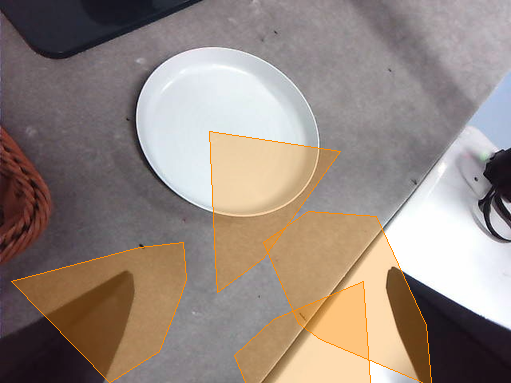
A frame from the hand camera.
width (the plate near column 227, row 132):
0.188 m
